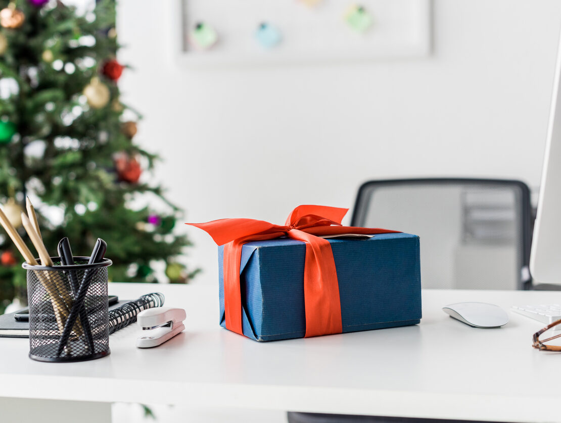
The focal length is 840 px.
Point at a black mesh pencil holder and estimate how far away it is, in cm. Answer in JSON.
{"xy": [67, 311], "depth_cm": 79.9}
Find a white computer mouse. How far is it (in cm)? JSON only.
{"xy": [478, 314], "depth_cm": 94.3}
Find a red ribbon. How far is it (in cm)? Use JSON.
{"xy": [312, 264], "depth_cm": 88.1}
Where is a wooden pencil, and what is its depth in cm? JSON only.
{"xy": [49, 263], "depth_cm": 80.6}
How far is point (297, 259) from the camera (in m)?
0.876
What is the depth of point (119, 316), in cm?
92.7
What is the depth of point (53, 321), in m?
0.804
